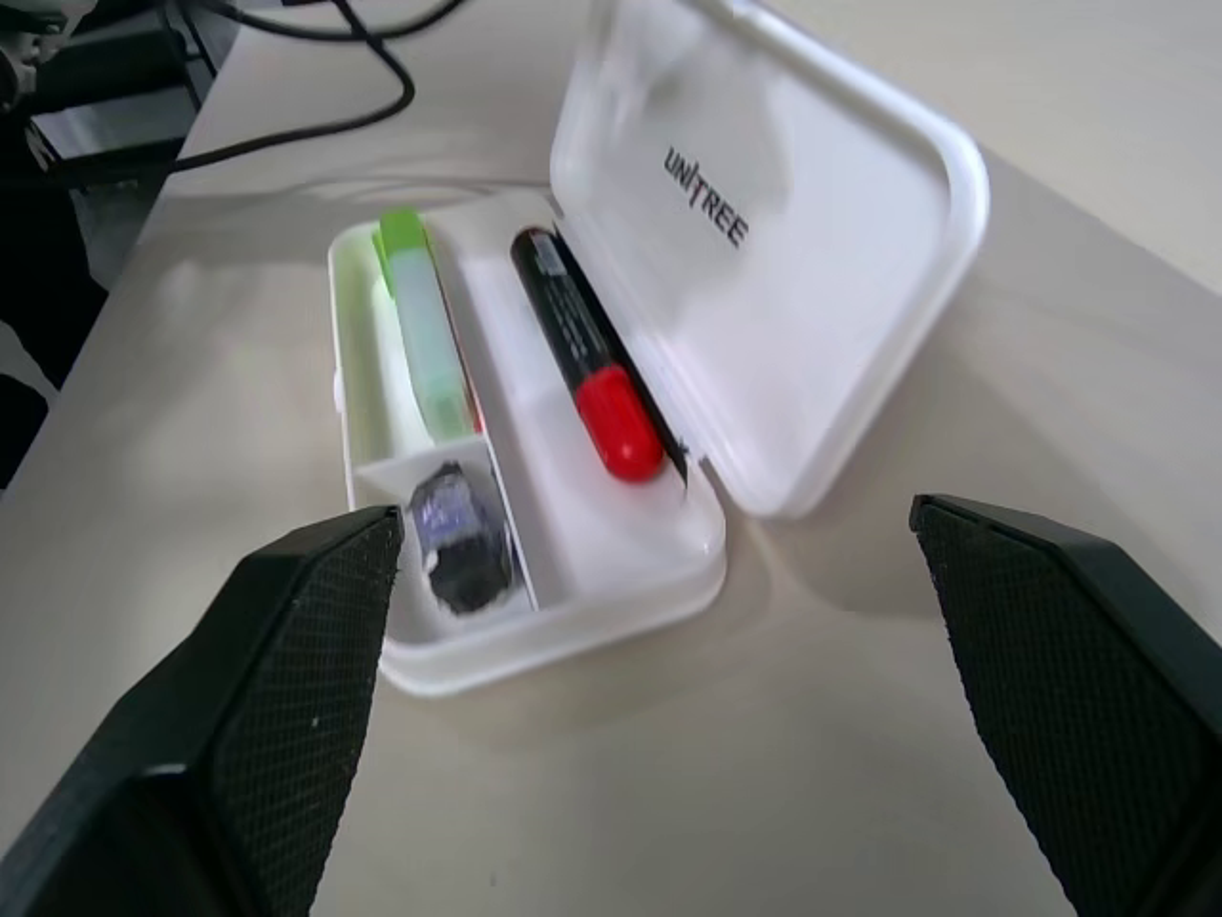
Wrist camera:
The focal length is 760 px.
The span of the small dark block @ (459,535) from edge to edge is 0.9 in.
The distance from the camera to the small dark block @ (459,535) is 7.8 in.
